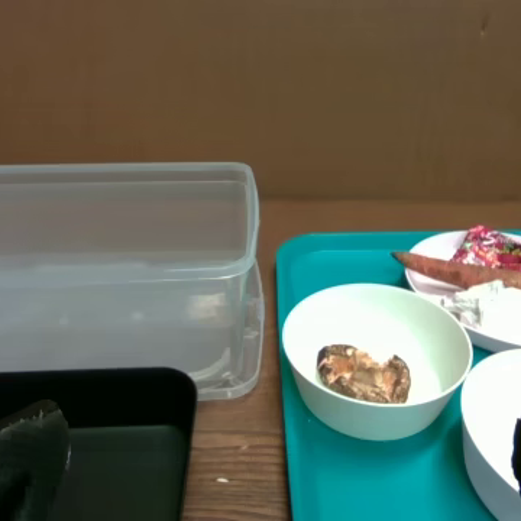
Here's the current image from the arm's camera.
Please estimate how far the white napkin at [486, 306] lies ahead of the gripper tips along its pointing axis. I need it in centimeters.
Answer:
26.2
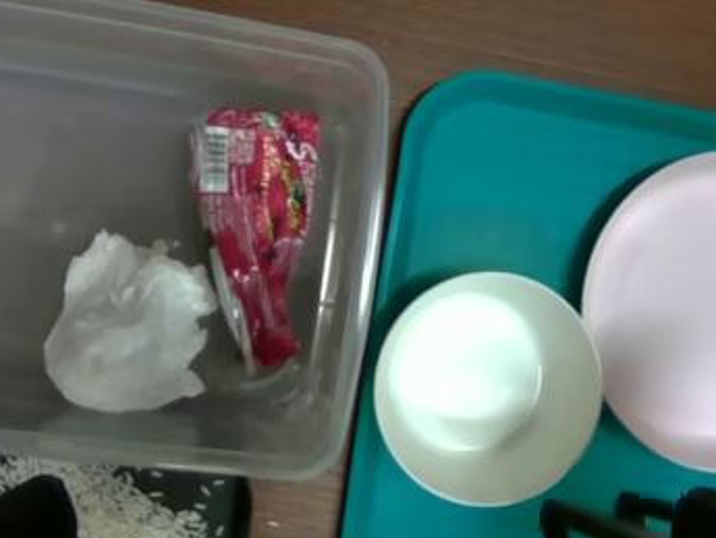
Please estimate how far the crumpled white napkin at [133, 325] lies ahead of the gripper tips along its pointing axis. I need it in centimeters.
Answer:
20.5
